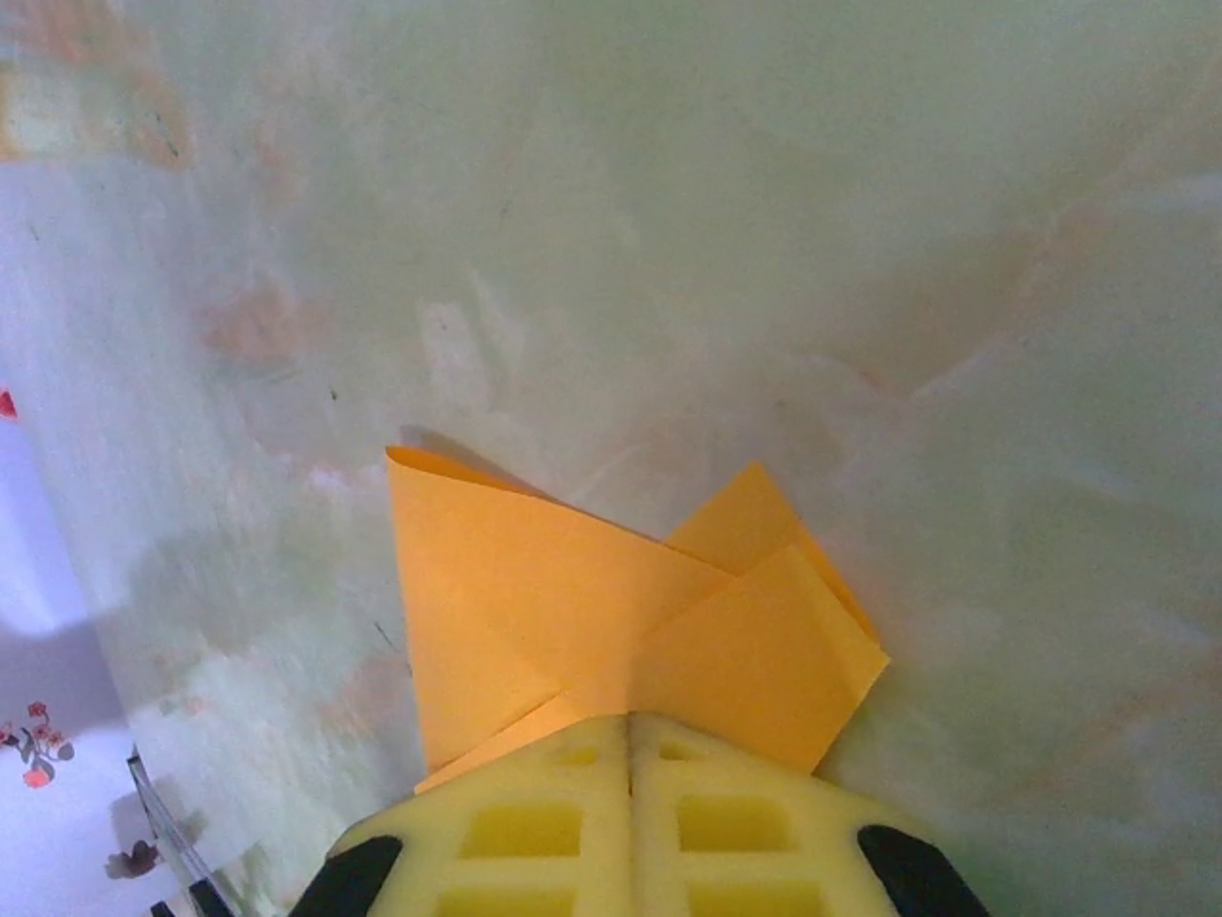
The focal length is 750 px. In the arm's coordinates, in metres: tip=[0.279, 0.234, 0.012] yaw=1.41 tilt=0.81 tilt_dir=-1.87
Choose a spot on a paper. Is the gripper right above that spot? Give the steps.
Paper: at (554, 619)
Spot straight below the gripper: (645, 740)
Gap right in the picture ≈ -0.013 m
Gap up in the picture ≈ 0.013 m
Picture right, in the arm's axes = (cos(yaw), sin(yaw)) = (cos(1.41), sin(1.41)) = (0.160, 0.987)
Picture up, in the arm's axes = (-sin(yaw), cos(yaw)) = (-0.987, 0.160)
Move = gap right × picture right + gap up × picture up = -0.013 × (0.160, 0.987) + 0.013 × (-0.987, 0.160) = (-0.015, -0.011) m
New position = tip + move = (0.279, 0.234) + (-0.015, -0.011) = (0.264, 0.223) m
Distance to move = √((-0.015)² + (-0.011)²) = 0.019 m
Lined up (within 0.02 m)? 0.019 < 0.02, so yes
